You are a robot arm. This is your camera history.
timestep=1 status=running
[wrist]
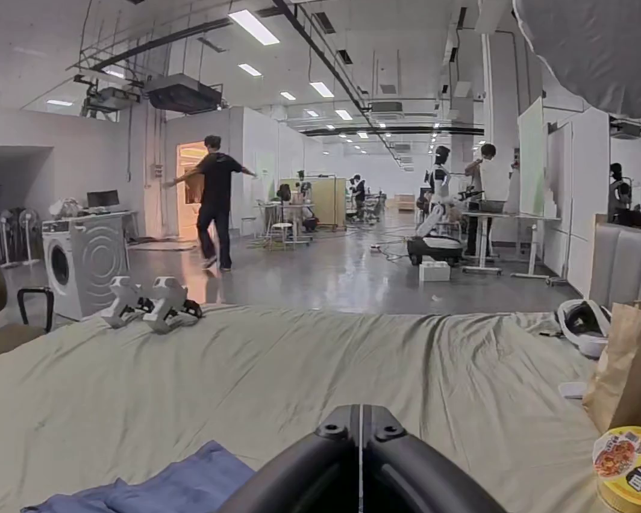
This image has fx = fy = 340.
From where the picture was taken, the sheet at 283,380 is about 0.76 meters away.
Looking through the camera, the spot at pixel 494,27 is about 3.93 meters away.
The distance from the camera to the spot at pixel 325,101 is 7.46 meters.
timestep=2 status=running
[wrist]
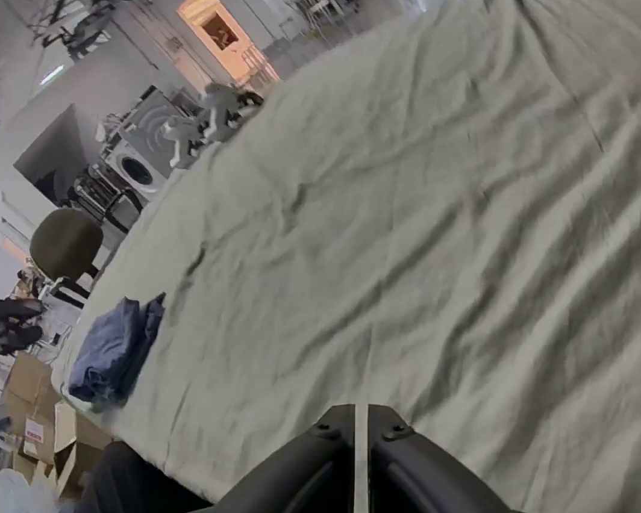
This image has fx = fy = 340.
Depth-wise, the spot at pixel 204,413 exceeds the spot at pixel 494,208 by 0.06 meters.
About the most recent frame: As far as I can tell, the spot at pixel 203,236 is 0.56 meters from the camera.
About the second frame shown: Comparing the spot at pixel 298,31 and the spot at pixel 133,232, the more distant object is the spot at pixel 298,31.
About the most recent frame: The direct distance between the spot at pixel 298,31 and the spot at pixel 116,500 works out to 7.38 meters.
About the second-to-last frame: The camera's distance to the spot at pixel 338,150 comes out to 7.41 meters.
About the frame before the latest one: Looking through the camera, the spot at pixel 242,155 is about 7.16 meters away.
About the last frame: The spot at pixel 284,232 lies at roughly 0.41 meters from the camera.
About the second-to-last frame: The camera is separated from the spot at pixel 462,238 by 4.46 meters.
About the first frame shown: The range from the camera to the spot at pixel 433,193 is 4.15 meters.
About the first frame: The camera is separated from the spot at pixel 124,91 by 6.31 meters.
